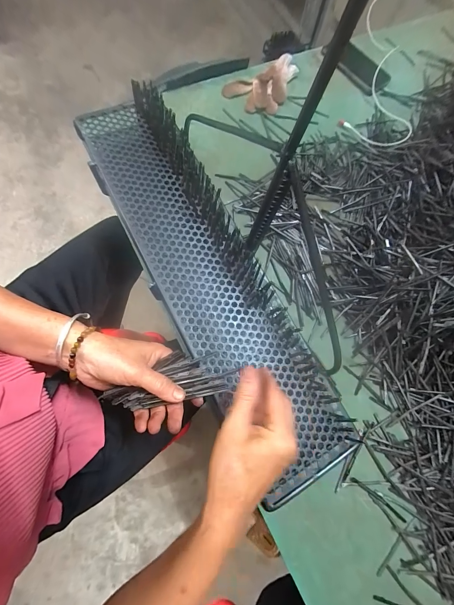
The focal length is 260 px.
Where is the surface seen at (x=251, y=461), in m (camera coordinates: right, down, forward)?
(0.021, 0.134, 0.216)

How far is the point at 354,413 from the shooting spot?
0.405m

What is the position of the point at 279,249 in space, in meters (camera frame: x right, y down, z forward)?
(0.095, -0.094, 0.468)

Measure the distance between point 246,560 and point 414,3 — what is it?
1.764m

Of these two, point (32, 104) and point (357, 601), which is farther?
point (32, 104)

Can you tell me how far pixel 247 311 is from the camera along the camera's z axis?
0.350 meters

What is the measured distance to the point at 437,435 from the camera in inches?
15.39

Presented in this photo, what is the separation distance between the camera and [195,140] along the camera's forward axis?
1.727 ft

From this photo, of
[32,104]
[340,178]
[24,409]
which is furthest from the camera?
[32,104]

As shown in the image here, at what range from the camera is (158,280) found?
34.8cm

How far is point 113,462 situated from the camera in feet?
1.242

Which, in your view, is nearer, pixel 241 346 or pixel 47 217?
pixel 241 346

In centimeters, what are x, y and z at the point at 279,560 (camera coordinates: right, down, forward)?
(17.4, 85.1, 83.8)

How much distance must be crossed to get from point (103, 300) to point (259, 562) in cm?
98.4

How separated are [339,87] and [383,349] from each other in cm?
57.7

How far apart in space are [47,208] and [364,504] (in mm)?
1431

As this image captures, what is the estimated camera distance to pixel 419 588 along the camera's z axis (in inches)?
13.68

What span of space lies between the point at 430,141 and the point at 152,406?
2.328 feet

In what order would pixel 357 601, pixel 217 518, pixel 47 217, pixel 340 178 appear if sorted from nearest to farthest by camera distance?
pixel 217 518 → pixel 357 601 → pixel 340 178 → pixel 47 217

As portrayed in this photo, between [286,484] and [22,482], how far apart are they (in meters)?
0.260

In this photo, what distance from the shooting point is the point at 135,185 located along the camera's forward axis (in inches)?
15.27

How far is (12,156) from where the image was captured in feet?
3.998
